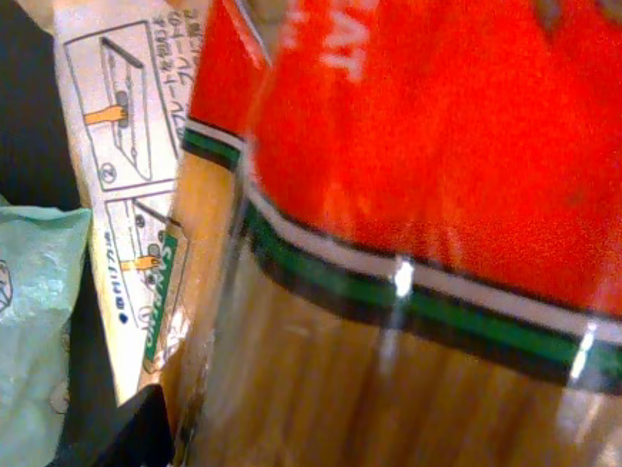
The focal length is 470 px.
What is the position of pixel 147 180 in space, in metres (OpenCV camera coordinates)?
(-0.042, -0.014, 0.119)

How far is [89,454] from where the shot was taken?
66mm

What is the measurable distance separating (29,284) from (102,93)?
52mm

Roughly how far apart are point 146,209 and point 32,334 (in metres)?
0.04

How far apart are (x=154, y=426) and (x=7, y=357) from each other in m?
0.06

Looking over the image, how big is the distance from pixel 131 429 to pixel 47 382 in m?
0.06

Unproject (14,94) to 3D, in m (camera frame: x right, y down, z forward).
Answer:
(-0.084, -0.039, 0.129)

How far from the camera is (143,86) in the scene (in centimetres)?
11.6

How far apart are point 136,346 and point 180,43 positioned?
7.9cm

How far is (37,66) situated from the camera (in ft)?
0.42

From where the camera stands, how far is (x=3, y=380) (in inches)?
4.44

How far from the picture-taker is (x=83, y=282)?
0.13 m

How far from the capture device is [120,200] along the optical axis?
0.391ft

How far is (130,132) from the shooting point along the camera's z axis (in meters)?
0.12

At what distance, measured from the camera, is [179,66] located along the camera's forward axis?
115 mm

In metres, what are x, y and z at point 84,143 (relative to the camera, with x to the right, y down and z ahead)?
(-0.059, -0.023, 0.119)

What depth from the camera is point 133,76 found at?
0.12m

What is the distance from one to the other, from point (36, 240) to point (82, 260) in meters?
0.01
